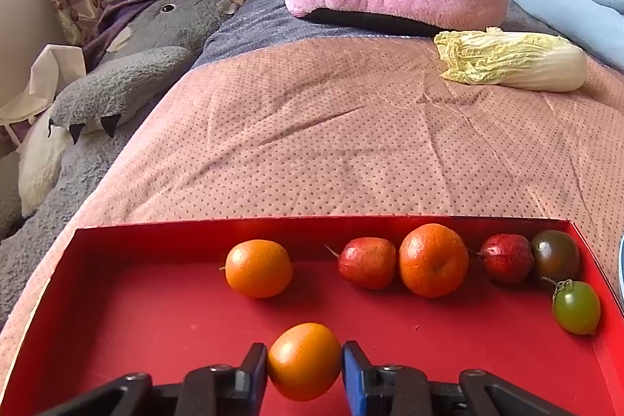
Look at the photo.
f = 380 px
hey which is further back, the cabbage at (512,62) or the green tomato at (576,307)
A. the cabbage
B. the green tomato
A
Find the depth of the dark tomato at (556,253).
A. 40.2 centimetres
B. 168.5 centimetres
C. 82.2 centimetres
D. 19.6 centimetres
D
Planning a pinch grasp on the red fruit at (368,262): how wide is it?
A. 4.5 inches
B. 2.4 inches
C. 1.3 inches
C
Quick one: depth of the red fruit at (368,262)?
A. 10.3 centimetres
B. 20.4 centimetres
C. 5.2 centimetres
B
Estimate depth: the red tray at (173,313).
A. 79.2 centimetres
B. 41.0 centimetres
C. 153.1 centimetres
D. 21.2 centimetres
D
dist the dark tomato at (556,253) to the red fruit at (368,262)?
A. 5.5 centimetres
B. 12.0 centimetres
B
